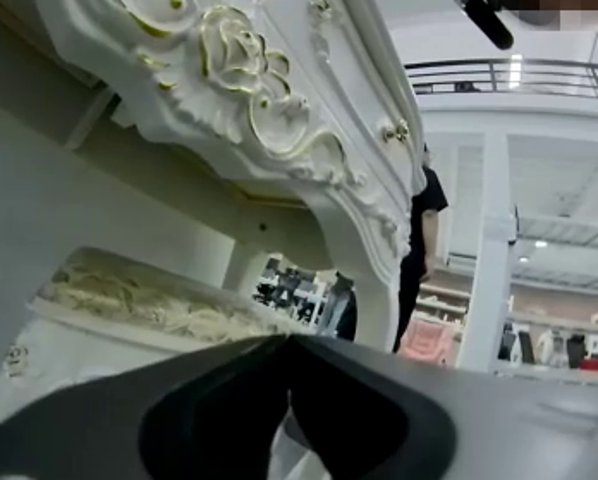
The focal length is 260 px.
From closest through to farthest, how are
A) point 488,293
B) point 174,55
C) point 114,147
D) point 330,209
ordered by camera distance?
point 174,55
point 330,209
point 114,147
point 488,293

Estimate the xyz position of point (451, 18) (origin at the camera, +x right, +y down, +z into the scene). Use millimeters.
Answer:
(2361, -3205, 2750)

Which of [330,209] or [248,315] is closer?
[330,209]

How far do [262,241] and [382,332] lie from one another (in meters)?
0.318

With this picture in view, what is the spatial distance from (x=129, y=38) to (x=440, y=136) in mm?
2964

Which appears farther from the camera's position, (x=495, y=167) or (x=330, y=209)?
(x=495, y=167)

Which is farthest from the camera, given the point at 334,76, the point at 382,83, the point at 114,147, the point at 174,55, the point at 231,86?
the point at 114,147

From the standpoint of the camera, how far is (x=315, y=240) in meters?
0.562

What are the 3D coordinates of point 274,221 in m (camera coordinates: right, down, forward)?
(-0.057, -0.043, 0.595)

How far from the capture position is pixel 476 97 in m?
2.152

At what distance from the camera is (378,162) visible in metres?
0.261

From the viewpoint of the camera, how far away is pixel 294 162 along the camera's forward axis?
5.77 inches

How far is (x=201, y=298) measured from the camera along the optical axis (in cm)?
26.5

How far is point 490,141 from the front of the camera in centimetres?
205.7

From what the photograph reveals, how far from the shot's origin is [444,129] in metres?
2.307

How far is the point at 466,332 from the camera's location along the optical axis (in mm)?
1857

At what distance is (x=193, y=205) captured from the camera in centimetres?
47.7

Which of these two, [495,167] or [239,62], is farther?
[495,167]

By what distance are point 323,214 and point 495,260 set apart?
89.27 inches

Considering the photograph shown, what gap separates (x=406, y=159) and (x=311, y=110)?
0.223m

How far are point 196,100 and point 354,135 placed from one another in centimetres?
16.3

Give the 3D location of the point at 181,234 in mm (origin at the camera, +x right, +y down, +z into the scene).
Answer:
(-244, -7, 507)

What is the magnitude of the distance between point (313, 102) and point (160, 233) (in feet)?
1.408
